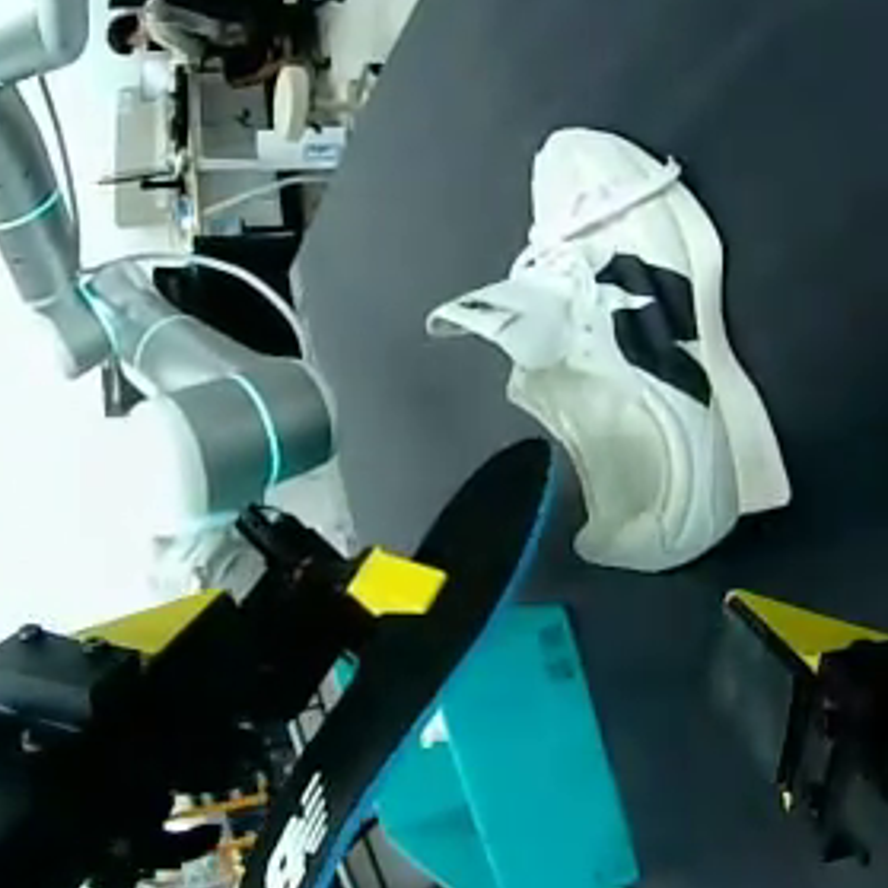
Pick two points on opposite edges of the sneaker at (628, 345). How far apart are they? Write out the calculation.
Real size ~ 14.1 cm
Endpoints: (527, 415), (724, 281)
Apparent size = sqrt((724 - 527)**2 + (415 - 281)**2) = 238 px
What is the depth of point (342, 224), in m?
0.98
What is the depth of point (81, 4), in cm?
50.9
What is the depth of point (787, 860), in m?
0.34
